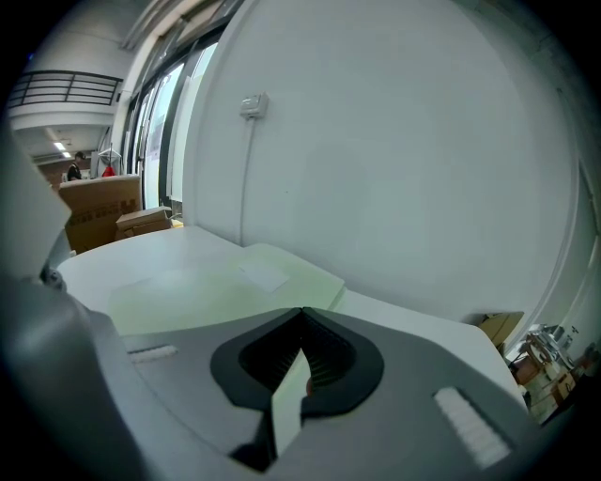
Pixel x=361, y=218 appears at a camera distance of 39.0 cm.
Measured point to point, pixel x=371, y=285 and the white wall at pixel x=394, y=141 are 44.0 cm apart.
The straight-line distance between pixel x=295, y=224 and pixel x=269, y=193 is 13.4 cm.
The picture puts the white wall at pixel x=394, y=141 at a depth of 30.4 cm.
